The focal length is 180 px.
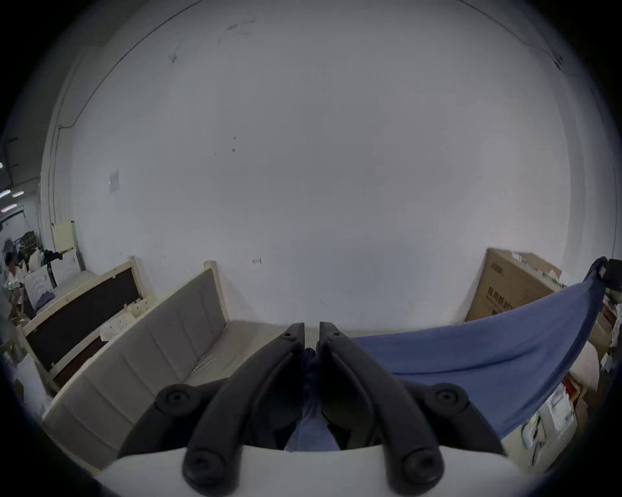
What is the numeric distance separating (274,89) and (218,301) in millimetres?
1106

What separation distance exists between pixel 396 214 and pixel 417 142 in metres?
0.333

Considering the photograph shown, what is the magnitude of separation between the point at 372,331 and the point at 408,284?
1.095ft

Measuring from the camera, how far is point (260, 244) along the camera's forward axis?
2.798ft

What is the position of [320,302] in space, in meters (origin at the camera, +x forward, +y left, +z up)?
(0.915, -0.047, -0.269)

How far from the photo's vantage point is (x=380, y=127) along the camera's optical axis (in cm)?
61.3

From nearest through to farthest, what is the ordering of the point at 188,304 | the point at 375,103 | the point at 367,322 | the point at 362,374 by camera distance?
the point at 362,374 < the point at 375,103 < the point at 188,304 < the point at 367,322

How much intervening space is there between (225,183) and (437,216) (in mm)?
990

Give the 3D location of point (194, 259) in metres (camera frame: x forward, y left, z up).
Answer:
(0.937, 0.680, -0.060)

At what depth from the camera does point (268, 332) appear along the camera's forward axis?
928 millimetres

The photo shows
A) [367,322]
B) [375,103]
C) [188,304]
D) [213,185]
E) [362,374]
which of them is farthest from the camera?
[367,322]

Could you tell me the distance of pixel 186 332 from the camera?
2.083 feet

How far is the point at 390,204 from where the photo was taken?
28.35 inches

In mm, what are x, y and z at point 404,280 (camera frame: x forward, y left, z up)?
(821, -456, -152)

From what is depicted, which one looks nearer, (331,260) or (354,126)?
(354,126)

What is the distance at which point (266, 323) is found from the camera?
3.291 feet

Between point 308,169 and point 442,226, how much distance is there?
661 mm

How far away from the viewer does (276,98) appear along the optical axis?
2.023 ft

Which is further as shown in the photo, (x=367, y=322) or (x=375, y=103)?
(x=367, y=322)

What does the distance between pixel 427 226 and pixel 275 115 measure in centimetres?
83.3

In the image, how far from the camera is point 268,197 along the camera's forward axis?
776mm

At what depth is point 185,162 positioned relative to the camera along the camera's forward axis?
75.6 centimetres

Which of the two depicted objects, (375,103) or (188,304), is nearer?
(375,103)
